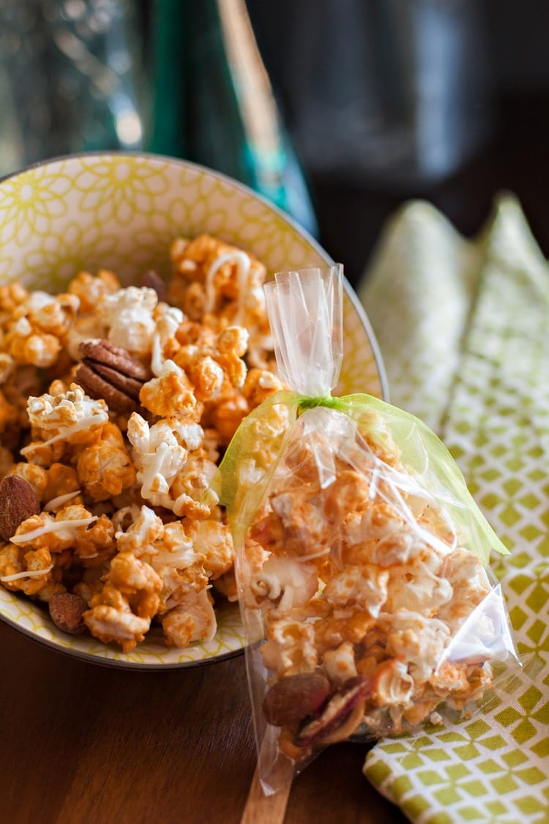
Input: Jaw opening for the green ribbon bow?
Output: 3 in
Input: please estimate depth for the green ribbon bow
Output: 18 in
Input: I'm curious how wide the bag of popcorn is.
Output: 3 in
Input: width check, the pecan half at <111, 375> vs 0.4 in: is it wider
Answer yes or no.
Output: yes
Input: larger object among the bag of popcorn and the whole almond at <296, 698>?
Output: the bag of popcorn
